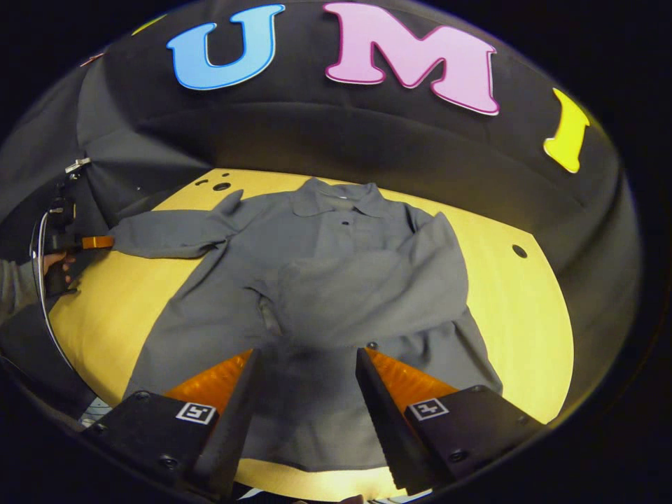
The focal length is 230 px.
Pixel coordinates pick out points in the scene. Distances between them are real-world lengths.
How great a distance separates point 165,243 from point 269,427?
0.410m

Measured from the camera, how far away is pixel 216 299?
0.958ft

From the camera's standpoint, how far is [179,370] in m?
0.189

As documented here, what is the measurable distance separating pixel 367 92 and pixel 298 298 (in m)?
0.484

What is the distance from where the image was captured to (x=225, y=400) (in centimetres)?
7.1

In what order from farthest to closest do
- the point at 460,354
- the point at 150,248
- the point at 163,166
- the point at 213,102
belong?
the point at 163,166, the point at 213,102, the point at 150,248, the point at 460,354

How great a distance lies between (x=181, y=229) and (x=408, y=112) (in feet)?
1.844

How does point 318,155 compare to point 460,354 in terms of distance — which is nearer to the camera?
point 460,354

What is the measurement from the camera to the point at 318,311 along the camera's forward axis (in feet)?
0.946

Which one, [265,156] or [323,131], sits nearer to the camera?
[323,131]

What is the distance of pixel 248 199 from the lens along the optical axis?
50.1 centimetres

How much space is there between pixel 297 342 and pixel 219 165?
737 millimetres

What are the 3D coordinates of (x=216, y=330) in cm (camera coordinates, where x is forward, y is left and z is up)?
(24.9, 15.5, -11.8)

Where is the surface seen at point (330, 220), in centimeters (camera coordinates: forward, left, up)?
(48.7, 1.0, 7.9)

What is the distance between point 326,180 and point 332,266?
373 millimetres

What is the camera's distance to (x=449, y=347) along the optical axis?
0.249 metres

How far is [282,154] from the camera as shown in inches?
22.54

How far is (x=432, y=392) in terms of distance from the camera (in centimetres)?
8.0

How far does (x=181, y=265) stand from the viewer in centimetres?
34.0

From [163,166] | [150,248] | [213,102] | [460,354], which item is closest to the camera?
[460,354]

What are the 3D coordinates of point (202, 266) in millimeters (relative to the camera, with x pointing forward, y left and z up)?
(337, 228, -27)

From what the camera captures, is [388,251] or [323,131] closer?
[388,251]

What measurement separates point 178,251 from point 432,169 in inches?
24.05
